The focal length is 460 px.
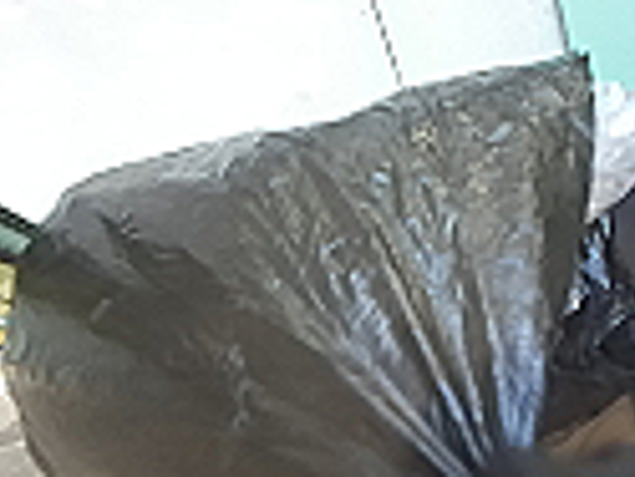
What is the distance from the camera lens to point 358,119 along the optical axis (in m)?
0.161

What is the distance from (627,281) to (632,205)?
117mm

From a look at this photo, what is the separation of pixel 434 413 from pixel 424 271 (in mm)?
39

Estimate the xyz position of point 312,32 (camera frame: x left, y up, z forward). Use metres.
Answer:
(0.008, 0.382, 0.859)

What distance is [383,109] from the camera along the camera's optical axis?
16.3cm

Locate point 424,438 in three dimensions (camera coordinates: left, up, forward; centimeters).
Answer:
(-2.8, -5.2, 11.8)

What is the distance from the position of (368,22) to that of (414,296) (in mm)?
866

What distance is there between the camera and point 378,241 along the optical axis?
13.6 cm

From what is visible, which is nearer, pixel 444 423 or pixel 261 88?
pixel 444 423

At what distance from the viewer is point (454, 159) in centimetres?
14.6

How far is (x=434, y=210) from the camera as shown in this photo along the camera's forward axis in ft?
0.455

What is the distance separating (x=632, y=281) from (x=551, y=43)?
0.657 meters

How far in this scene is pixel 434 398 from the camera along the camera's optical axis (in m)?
0.121

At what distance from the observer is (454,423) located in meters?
0.119

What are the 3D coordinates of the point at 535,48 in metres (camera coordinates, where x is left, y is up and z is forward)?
(-0.446, 0.390, 0.909)

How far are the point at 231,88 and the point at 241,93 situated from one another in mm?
20

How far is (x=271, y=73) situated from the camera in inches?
33.01

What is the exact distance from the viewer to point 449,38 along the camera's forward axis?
87.9cm
